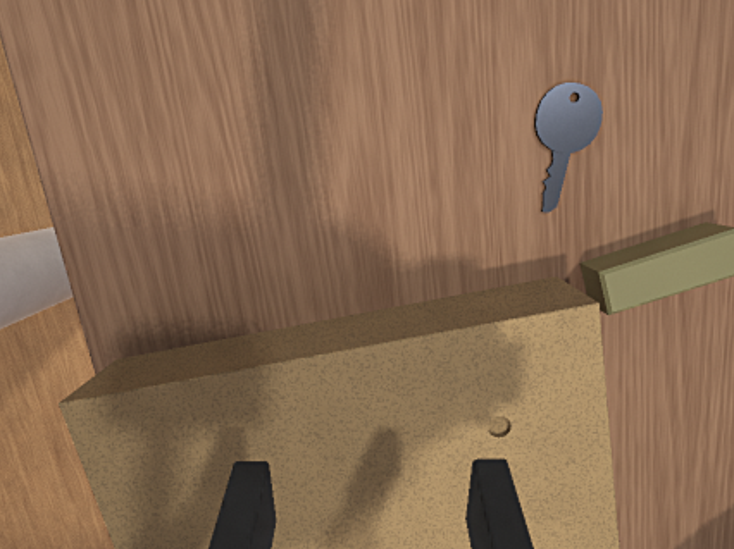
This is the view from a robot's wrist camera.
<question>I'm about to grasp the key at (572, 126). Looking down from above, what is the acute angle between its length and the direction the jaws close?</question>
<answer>81 deg</answer>
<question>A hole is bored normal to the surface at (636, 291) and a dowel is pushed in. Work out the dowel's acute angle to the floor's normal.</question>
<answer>0 deg</answer>
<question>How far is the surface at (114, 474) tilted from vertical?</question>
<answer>90 deg</answer>
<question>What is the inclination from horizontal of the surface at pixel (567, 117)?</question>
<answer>0 deg</answer>
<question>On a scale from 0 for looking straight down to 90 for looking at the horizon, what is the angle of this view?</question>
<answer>11 deg</answer>
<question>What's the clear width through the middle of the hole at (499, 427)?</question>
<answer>0.01 m</answer>
